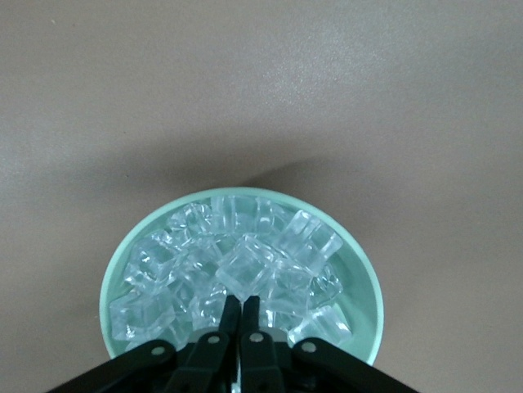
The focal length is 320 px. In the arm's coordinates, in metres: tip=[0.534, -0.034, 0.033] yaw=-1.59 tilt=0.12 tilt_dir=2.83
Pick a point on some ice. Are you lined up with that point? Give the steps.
Ice: at (237, 279)
Where the gripper would land: (247, 279)
Error right in the picture ~ -0.003 m
Error up in the picture ~ 0.015 m
Picture right, in the arm's axes = (cos(yaw), sin(yaw)) = (cos(-1.59), sin(-1.59)) = (-0.019, -1.000)
Picture up, in the arm's axes = (-sin(yaw), cos(yaw)) = (1.000, -0.019)
Move = error right * picture right + error up * picture up = -0.003 * (-0.019, -1.000) + 0.015 * (1.000, -0.019) = (0.015, 0.003) m
Target = tip + move = (0.534, -0.034) + (0.015, 0.003) = (0.549, -0.031) m
Length of the move = sqrt(0.015**2 + 0.003**2) = 0.015 m
Lined up (within 0.02 m)? 0.015 < 0.02, so yes
